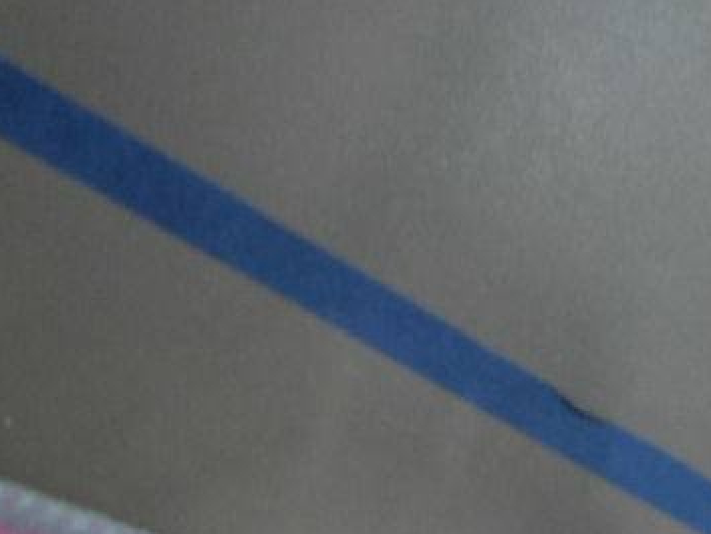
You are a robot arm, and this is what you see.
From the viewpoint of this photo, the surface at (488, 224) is 167 mm away.
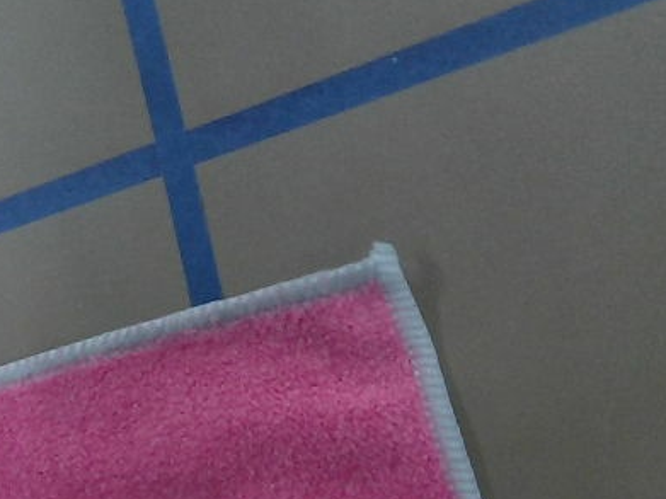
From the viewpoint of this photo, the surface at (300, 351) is 207 mm away.
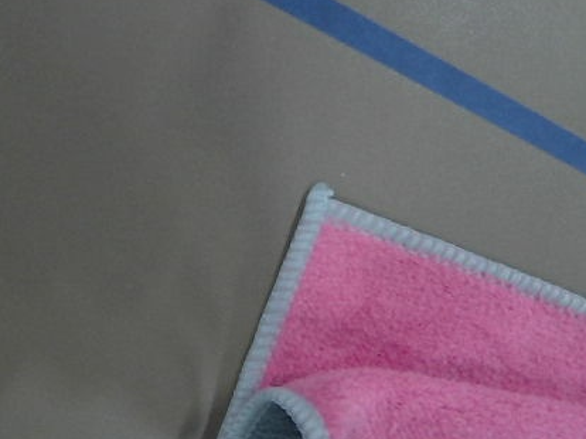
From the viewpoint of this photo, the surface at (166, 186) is 179 mm away.
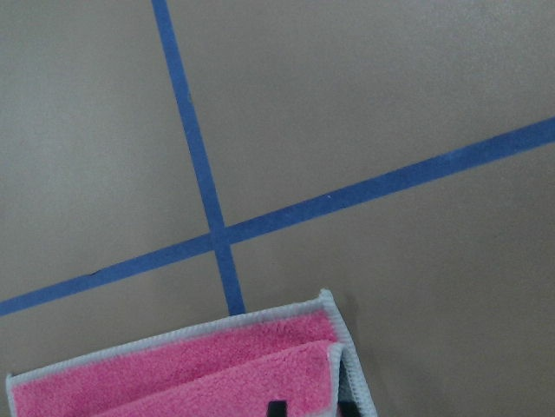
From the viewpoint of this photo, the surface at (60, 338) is 264 mm away.
